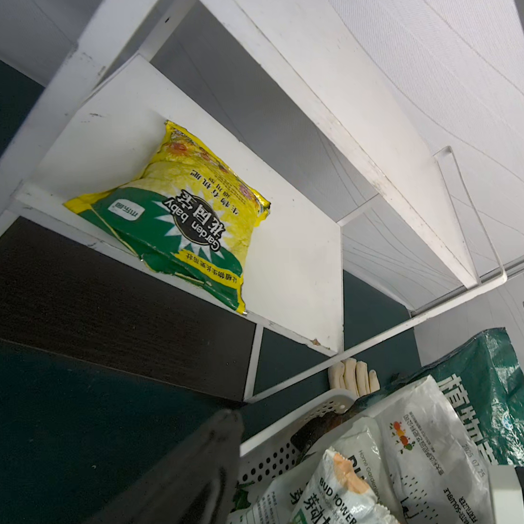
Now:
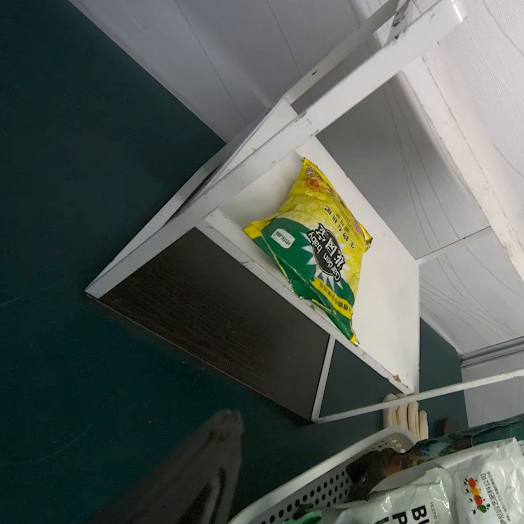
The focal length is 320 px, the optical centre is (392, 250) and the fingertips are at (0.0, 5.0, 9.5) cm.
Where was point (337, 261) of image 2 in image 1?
[213, 230]
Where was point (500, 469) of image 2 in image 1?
[420, 407]
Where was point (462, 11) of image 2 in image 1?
out of view
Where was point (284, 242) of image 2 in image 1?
[128, 214]
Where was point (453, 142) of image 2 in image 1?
[276, 69]
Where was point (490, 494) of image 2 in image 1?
[414, 432]
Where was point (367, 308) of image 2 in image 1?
[268, 276]
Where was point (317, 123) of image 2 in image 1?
[99, 58]
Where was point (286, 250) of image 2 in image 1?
[131, 222]
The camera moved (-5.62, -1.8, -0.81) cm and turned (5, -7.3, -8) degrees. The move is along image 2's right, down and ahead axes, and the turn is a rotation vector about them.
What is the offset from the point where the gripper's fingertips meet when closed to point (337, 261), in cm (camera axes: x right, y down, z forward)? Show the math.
Match in image 1: (213, 230)
Lens distortion: small
Corrected for the turn = (213, 230) rotated by (-5, 7.3, 8) degrees = (266, 238)
Disparity in x = 266 - 337 = -71 px
Pixels from centre = 266 - 392 = -126 px
Depth = (focal length * move right - pixels from centre * move ahead) / disparity = (320 * (-5.62) - (-126) * (-0.81)) / (-71) = (-1798.4 - 102.06) / (-71) = -1900.46 / (-71) = 26.8 cm
Right of the camera = (x - centre x) * depth / focal length = (337 - 392) * 26.8 / 320 = -4.6 cm
Down from the camera = (y - centre y) * depth / focal length = (261 - 250) * 26.8 / 320 = 0.9 cm
From the fingertips = (right, down, depth) - fingertips = (-4.6, 0.9, 26.8) - (0.0, 5.0, 9.5) = (-4.6, -4.1, 17.3) cm
If I closed now, would that point be between the fingertips? no
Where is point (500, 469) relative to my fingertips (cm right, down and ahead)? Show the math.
Match in image 1: (420, 407)
Lens distortion: small
Corrected for the turn = (420, 407) rotated by (-5, 7.3, 8) degrees = (438, 452)
Disparity in x = 438 - 500 = -62 px
Pixels from centre = 438 - 392 = 46 px
Depth = (focal length * move right - pixels from centre * move ahead) / disparity = (320 * (-5.62) - 46 * (-0.81)) / (-62) = (-1798.4 - (-37.26)) / (-62) = -1761.14 / (-62) = 28.4 cm
Right of the camera: about 9.5 cm
Down from the camera: about 18.3 cm
From the fingertips = (right, down, depth) - fingertips = (9.5, 18.3, 28.4) - (0.0, 5.0, 9.5) = (9.5, 13.3, 18.9) cm
If I closed now, would that point be between the fingertips? no
